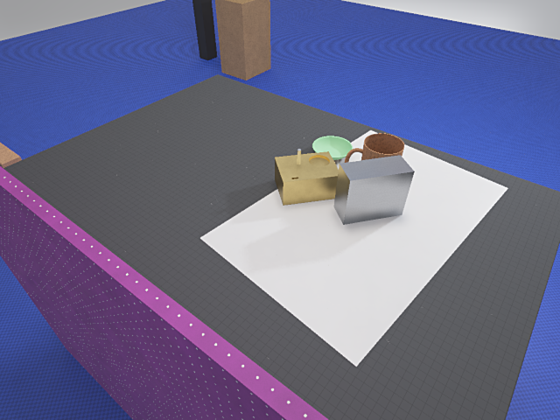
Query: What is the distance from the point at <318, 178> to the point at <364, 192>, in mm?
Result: 113
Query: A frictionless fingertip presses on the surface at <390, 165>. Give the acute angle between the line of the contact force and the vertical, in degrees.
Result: 0
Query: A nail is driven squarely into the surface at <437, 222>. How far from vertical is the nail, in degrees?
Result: 0
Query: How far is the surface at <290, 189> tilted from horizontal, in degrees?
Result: 90
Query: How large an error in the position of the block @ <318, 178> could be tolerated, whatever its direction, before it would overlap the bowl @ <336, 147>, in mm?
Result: 38
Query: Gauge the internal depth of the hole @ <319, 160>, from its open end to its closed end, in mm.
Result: 7
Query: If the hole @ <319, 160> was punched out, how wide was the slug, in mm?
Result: 49
